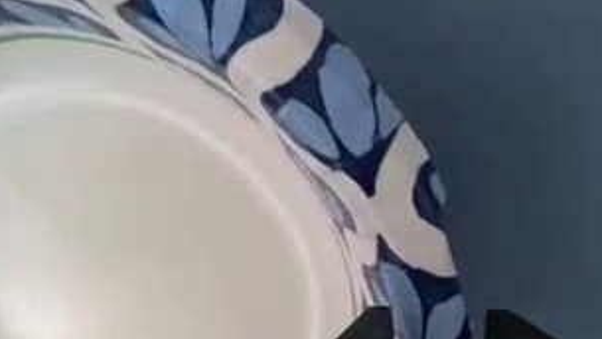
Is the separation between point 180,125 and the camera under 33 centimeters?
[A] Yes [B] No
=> [A]
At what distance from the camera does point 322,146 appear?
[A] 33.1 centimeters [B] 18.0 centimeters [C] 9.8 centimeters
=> [C]
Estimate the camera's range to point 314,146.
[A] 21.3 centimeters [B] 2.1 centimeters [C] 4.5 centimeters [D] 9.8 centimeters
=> [D]
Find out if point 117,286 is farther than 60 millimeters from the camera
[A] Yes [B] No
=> [A]
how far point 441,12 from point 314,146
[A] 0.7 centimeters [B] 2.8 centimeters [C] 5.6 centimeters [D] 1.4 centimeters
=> [C]
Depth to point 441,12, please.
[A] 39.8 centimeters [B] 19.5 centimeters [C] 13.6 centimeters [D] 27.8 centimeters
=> [C]
